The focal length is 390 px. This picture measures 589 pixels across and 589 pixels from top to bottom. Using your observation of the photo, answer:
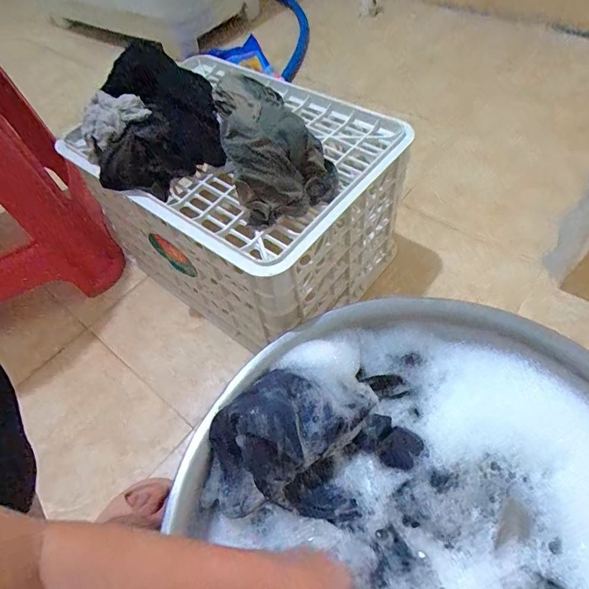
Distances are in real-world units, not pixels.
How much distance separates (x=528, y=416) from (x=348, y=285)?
316mm

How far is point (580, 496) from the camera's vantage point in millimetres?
412

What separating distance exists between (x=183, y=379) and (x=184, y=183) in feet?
1.055

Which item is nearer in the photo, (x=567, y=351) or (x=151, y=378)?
(x=567, y=351)

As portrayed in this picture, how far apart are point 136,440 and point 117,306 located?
0.278 meters

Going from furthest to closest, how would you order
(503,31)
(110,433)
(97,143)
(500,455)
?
(503,31) > (110,433) > (97,143) > (500,455)

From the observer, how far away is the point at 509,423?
46.3 cm

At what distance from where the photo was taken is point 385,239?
2.298ft

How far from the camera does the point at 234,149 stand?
1.480 ft

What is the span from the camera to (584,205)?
0.800 metres

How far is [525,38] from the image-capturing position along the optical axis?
110.1 centimetres

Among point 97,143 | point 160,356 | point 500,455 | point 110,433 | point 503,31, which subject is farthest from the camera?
point 503,31

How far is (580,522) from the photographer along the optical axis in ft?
1.318

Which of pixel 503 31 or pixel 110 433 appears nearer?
pixel 110 433

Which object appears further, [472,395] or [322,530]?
[472,395]

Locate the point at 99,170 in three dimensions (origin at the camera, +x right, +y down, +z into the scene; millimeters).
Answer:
(-287, -183, 580)

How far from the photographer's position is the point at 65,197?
0.765 metres

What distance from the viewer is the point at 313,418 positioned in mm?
419

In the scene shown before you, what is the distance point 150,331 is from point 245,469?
394mm

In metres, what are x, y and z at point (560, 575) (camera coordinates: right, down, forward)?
(0.258, 0.273, 0.383)

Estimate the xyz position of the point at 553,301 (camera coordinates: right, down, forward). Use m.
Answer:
(0.442, 0.013, 0.674)

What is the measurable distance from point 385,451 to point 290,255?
249 mm

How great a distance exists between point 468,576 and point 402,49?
4.017 feet
